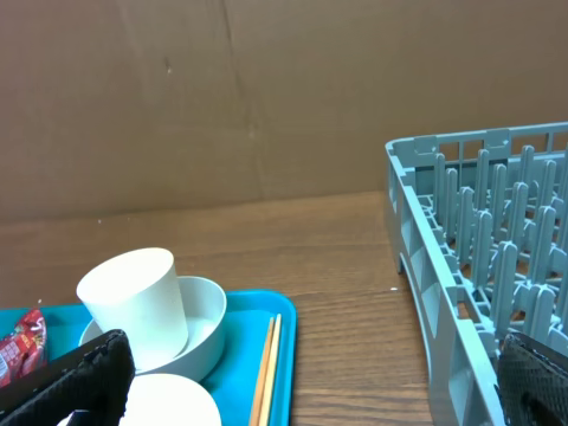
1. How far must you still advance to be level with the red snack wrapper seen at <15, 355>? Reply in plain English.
Depth-wise, along the approach, the red snack wrapper seen at <15, 355> lies in front of the fingers by 17.3 cm.
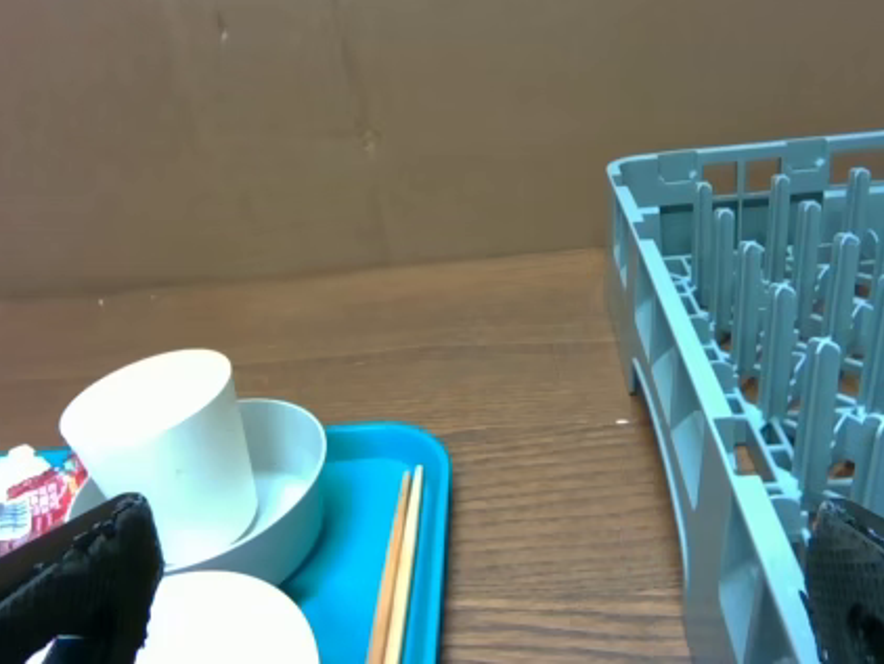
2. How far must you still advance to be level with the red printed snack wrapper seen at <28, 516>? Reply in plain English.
Depth-wise, along the approach, the red printed snack wrapper seen at <28, 516> lies in front of the fingers by 20.1 cm.
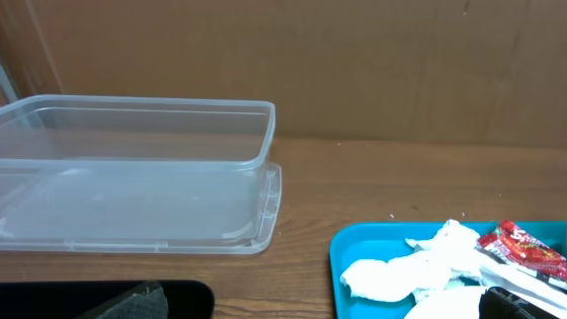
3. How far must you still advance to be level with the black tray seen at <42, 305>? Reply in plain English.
Depth-wise, along the approach, the black tray seen at <42, 305> lies in front of the fingers by 11.2 cm.
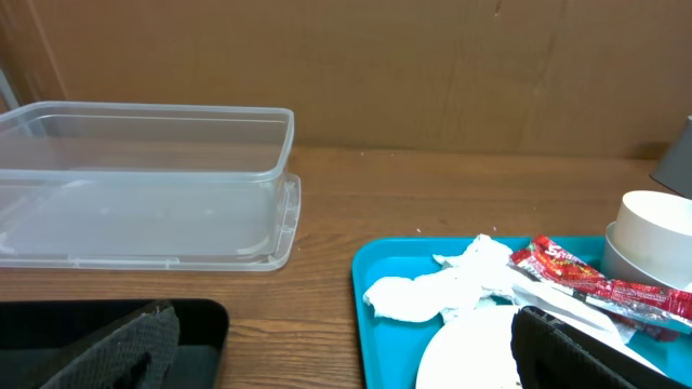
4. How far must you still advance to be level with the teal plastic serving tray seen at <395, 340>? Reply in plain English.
Depth-wise, along the approach, the teal plastic serving tray seen at <395, 340> lies in front of the fingers by 13.0 cm.
